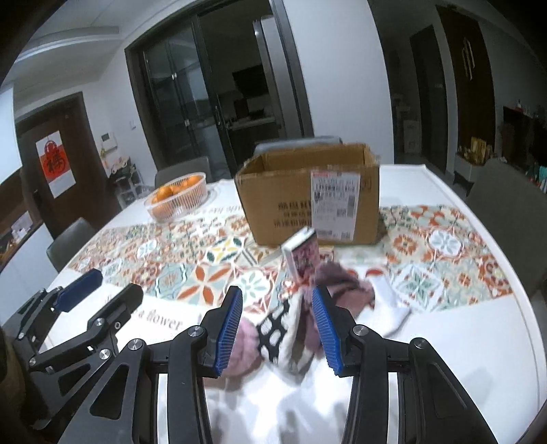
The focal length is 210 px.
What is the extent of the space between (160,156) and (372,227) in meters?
2.158

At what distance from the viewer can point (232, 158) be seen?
5.698 feet

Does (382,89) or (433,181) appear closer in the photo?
(433,181)

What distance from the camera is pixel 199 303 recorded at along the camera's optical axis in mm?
327

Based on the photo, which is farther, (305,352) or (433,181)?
(433,181)

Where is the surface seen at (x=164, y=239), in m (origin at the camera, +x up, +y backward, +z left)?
(-0.010, -0.541, 0.318)

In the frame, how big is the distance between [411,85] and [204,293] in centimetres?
385.3

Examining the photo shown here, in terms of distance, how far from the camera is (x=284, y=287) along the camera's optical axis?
1.057 ft

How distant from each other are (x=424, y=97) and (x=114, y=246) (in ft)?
12.610

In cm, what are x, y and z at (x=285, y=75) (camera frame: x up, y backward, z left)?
(119.1, -123.5, -6.9)

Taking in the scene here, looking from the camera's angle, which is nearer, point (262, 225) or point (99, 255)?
point (262, 225)

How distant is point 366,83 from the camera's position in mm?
1040

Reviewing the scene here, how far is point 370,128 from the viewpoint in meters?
1.233

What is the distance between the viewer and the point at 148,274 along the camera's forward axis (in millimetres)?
421

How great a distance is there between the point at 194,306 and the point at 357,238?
30.1cm

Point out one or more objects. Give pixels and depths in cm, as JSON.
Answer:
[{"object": "black-and-white patterned cloth", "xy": [275, 330], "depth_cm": 21.6}, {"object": "small printed box", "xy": [303, 258], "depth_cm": 29.5}, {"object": "white sock", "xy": [388, 304], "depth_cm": 22.8}]

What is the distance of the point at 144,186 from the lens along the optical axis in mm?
1847

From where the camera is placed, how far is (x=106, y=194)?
1.706m
